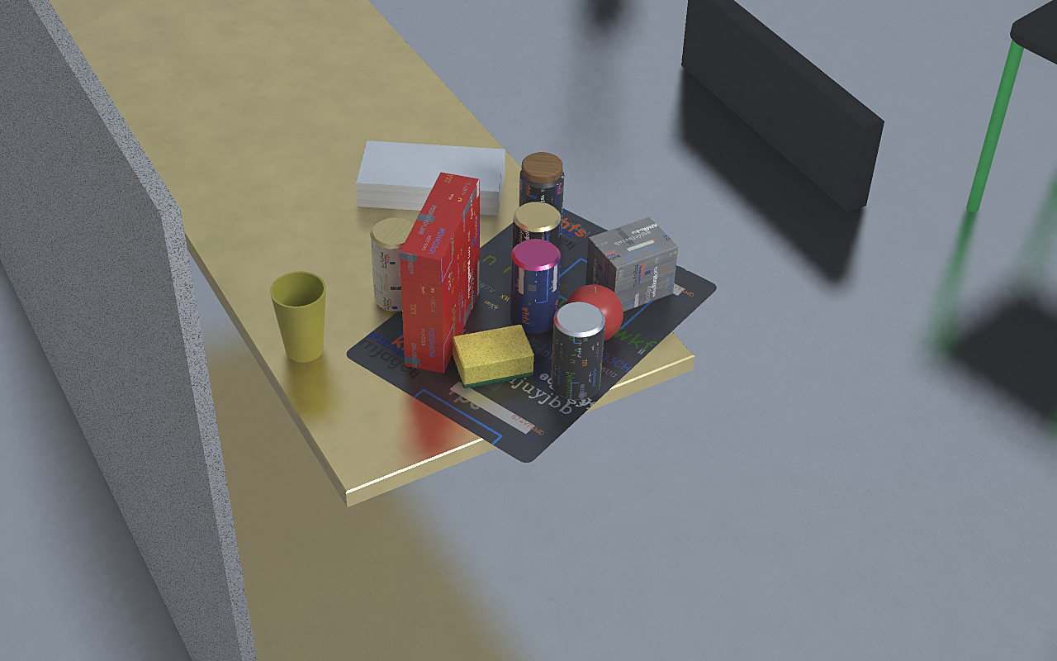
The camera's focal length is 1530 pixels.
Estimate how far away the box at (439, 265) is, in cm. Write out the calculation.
Actual size ≈ 26.4 cm
Opposite edges: (439, 173), (439, 372)
Size in pixels = 372 − 173 = 199 px
Distance = focal length × actual size / size in pixels = 1530 × 26.4 / 199 = 203.0 cm
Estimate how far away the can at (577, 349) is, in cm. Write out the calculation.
Actual size ≈ 13.1 cm
Opposite edges: (575, 399), (580, 303)
Size in pixels = √((580 − 575)² + (399 − 303)²) = 96 px
Distance = focal length × actual size / size in pixels = 1530 × 13.1 / 96 = 208.8 cm
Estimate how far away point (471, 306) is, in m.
2.144
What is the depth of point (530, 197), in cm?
217.7
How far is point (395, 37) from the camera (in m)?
2.663
